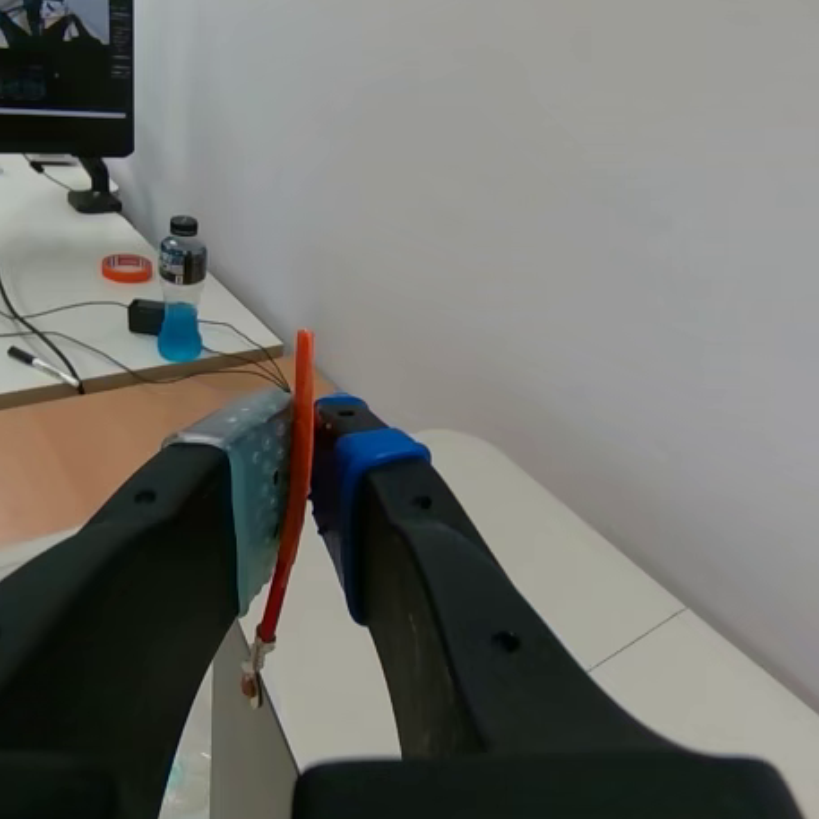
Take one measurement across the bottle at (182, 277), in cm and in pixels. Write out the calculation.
Actual span ≈ 22.6 cm
Endpoints: (181, 361), (184, 217)
Span in pixels = √((184 − 181)² + (361 − 217)²) = 144 px
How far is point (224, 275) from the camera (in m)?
1.359
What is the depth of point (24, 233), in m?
1.392
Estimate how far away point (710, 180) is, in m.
0.597
